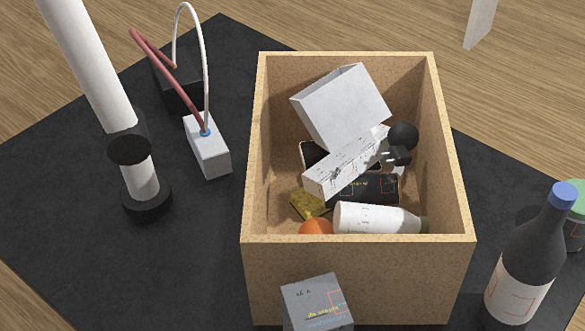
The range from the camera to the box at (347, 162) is 94.3 cm.
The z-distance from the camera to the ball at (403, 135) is 94.2 cm.
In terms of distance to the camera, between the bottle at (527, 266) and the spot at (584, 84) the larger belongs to the spot at (584, 84).
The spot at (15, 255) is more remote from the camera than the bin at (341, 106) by 15.9 cm.
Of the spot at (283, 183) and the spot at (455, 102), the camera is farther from the spot at (455, 102).
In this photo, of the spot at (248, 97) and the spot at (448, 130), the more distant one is the spot at (248, 97).
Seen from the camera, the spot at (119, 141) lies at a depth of 89.5 cm.
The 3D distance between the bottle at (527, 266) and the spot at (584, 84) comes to 187.3 cm.
